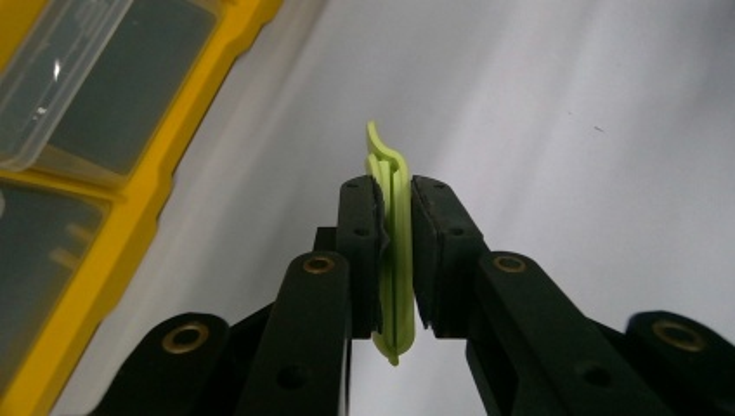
- How far does the spot at pixel [25, 49] lie from the point of view of this shot? No need to be exact.
- 12 cm
- Tell me which of the spot at pixel [685, 132] and the spot at pixel [446, 323] sits nearer to the lens.
- the spot at pixel [446, 323]
- How far does the spot at pixel [527, 151] lie from the point of view of this shot? No need to be exact.
- 22 cm
- If I'm looking through this camera, how far away is the spot at pixel [515, 177]? No need to be exact.
- 22 cm
- distance camera the spot at pixel [163, 311]
No need to be exact.
- 21 cm
